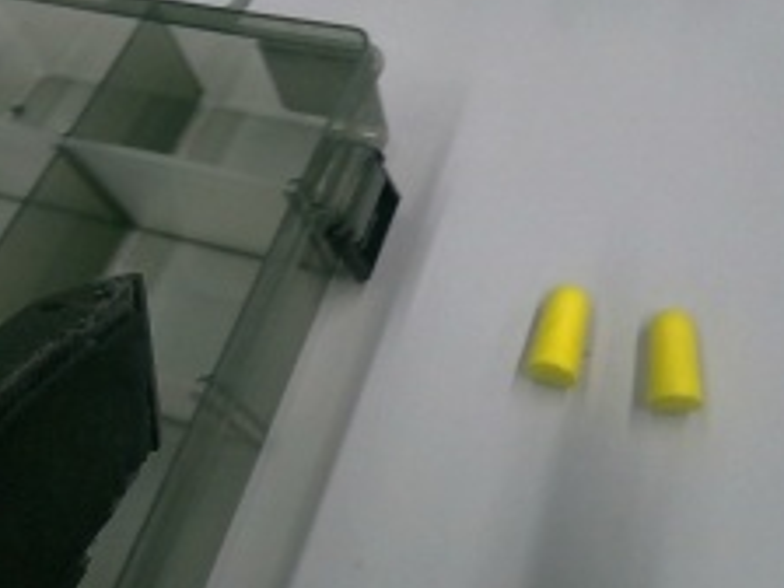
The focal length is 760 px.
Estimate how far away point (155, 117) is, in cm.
21.7
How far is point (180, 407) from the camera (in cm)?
19.0
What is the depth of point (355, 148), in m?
0.186
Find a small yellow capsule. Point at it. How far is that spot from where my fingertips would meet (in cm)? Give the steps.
Where the fingertips would meet: pixel (523, 302), depth ≈ 11.4 cm
Small yellow capsule: pixel (565, 313), depth ≈ 18.8 cm
Forward = object depth − fingertip depth = 18.8 − 11.4 = 7.4 cm
Right of the fingertips ≈ 1.7 cm
Down from the fingertips ≈ 0.8 cm
Distance = √(forward² + right² + down²) = √(7.4² + 1.7² + 0.8²) = 7.6 cm
